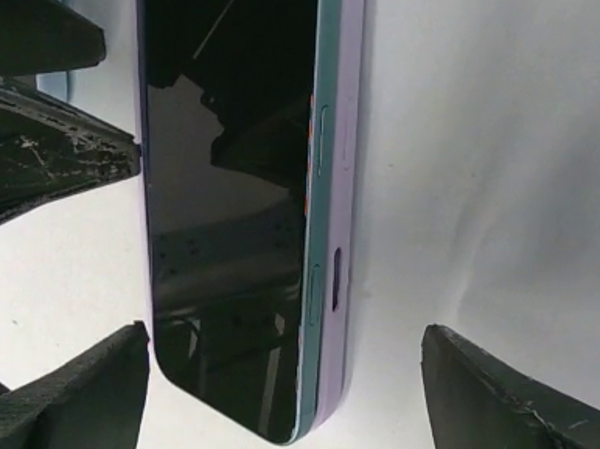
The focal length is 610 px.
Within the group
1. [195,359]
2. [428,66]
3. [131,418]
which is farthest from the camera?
[195,359]

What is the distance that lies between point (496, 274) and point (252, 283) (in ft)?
0.217

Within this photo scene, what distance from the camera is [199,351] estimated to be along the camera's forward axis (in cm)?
19.2

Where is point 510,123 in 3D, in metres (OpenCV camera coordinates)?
(0.049, -0.023, 0.144)

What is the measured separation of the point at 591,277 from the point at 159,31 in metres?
0.131

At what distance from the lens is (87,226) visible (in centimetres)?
24.0

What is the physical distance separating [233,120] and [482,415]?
10.1cm

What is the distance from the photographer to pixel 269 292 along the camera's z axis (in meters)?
0.170

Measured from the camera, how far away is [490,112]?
146 mm

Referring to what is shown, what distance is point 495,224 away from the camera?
15.0cm

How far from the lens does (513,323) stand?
0.152m

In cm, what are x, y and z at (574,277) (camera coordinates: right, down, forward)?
(6.4, 1.2, 14.2)

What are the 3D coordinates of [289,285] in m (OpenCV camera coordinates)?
(-0.003, 0.017, 0.164)

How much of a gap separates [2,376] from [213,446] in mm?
146

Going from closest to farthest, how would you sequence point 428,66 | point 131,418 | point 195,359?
point 131,418, point 428,66, point 195,359

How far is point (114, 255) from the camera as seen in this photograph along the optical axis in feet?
0.769

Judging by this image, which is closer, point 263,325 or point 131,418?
point 131,418

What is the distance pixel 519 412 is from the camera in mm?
88

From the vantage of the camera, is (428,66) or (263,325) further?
(263,325)

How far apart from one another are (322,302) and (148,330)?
0.092 m

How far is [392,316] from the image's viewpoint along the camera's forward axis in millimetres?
171

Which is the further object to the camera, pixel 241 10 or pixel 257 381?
pixel 257 381

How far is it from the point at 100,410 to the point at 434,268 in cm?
9.2
